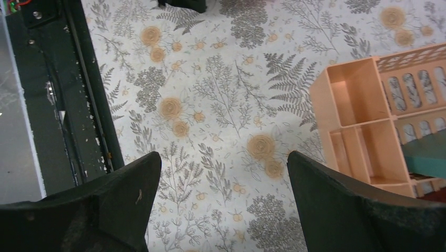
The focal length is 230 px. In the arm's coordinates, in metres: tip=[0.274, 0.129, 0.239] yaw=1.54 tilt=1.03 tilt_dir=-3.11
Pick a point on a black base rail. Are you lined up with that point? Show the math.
Black base rail: at (78, 105)
Where the gripper would land if lowered straight down: (239, 160)
Gap right in the image ≈ -0.299 m
Gap up in the image ≈ 0.103 m
Image right, in the arm's axes = (cos(yaw), sin(yaw)) = (cos(1.54), sin(1.54)) = (0.031, 1.000)
Image up, in the arm's axes = (-sin(yaw), cos(yaw)) = (-1.000, 0.031)
Move = gap right × image right + gap up × image up = -0.299 × (0.031, 1.000) + 0.103 × (-1.000, 0.031) = (-0.112, -0.296) m
Goal = tip + move = (0.274, 0.129) + (-0.112, -0.296) = (0.162, -0.167) m
Distance to move = √((-0.112)² + (-0.296)²) = 0.316 m
Lined up (within 0.02 m)? 0.316 ≥ 0.02, so no
